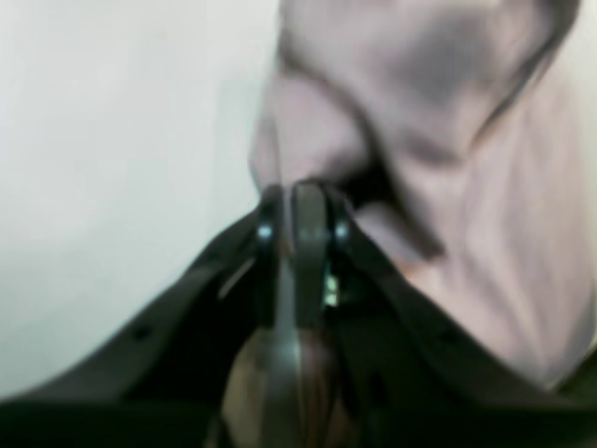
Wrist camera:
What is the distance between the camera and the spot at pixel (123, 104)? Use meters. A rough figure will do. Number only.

0.11

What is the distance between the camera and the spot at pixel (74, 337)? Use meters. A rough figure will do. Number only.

0.10

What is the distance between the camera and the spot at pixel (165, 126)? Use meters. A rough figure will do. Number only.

0.12

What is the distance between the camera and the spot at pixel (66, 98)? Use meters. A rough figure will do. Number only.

0.10

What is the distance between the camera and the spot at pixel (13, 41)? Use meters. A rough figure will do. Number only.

0.10

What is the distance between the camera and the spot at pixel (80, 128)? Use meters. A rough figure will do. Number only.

0.10

